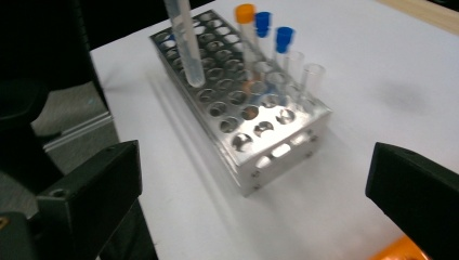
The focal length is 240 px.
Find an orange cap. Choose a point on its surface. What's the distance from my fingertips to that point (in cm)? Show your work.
Where the fingertips would meet: at (248, 143), depth ≈ 11.2 cm
Orange cap: at (244, 11), depth ≈ 23.0 cm
Ahead = object depth - fingertip depth = 23.0 - 11.2 = 11.8 cm
Right of the fingertips ≈ 0.6 cm
Down from the fingertips ≈ -12.3 cm
Straight-line distance = √(ahead² + right² + down²) = √(11.8² + 0.6² + (-12.3)²) = 17.1 cm
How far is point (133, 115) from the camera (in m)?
0.346
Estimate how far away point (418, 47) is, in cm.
34.7
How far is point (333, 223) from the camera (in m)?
0.225
